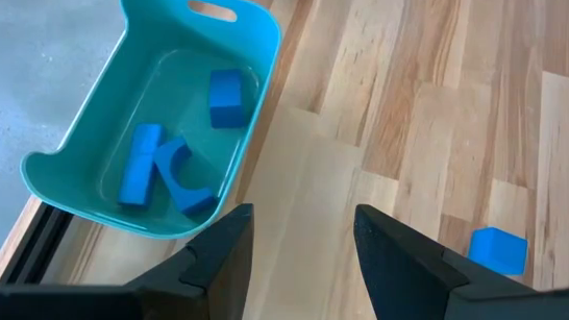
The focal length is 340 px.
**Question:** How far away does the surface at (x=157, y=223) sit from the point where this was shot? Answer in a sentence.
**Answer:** That's 0.287 m.

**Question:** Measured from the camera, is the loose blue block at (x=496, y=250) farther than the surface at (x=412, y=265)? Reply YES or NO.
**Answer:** YES.

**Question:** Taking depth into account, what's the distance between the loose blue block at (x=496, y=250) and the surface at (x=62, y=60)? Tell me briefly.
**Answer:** About 1.528 m apart.

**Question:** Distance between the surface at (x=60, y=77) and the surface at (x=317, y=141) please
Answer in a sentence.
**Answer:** That's roughly 1.330 m.

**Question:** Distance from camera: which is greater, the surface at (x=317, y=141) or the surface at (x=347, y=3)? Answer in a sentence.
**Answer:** My answer is the surface at (x=347, y=3).

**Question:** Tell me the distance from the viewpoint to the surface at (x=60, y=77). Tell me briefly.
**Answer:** 1.272 m.

